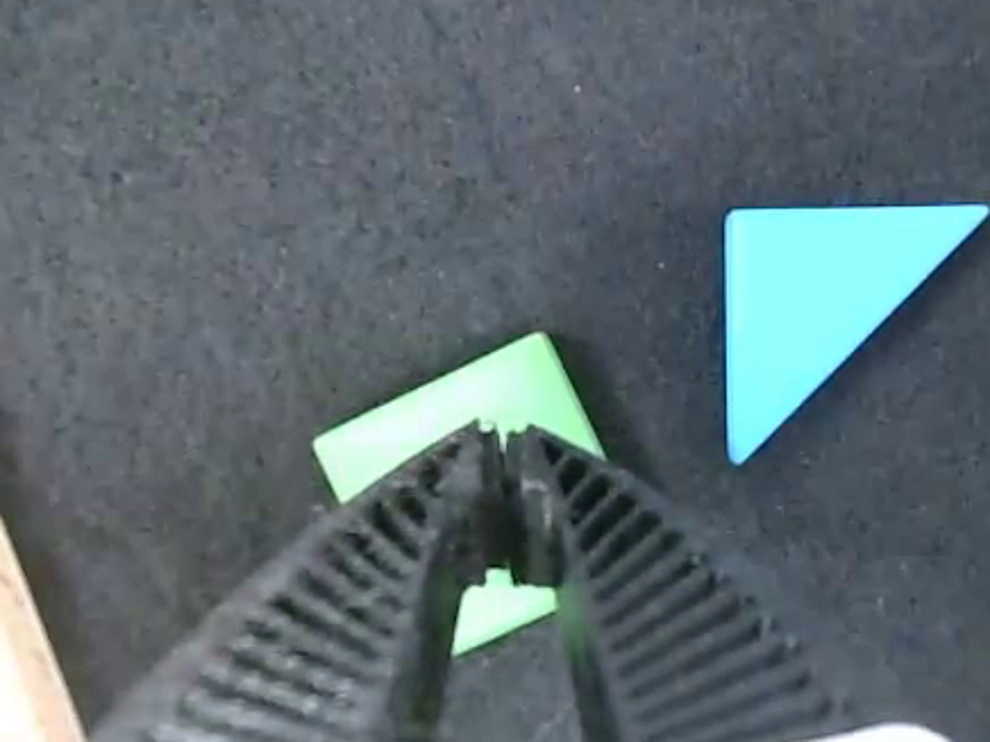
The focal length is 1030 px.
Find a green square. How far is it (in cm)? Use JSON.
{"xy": [516, 389], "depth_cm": 14.3}
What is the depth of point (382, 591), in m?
0.097
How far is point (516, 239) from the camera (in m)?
0.149
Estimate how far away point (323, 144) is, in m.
0.151
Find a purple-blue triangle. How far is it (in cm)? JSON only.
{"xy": [818, 277], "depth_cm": 13.9}
